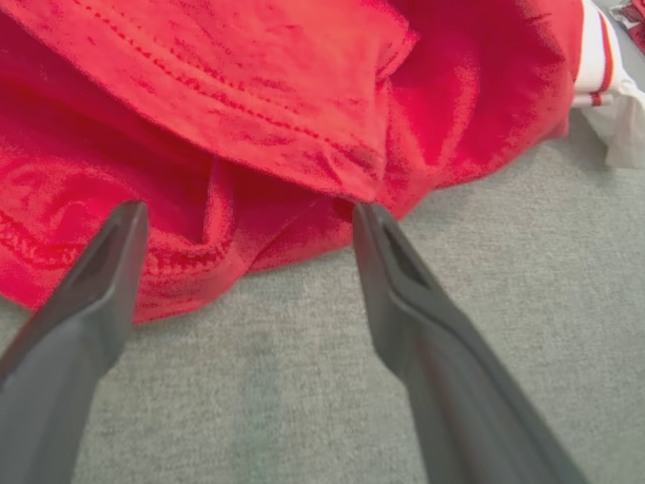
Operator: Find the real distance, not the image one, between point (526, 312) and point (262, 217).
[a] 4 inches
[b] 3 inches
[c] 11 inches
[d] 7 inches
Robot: a
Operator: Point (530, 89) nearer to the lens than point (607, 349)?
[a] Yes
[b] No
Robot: a
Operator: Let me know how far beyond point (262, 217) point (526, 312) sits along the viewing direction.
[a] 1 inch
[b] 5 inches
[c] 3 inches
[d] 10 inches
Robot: c
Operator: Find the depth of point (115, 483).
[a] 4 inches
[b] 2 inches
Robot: a
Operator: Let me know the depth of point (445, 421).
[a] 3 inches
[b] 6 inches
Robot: a
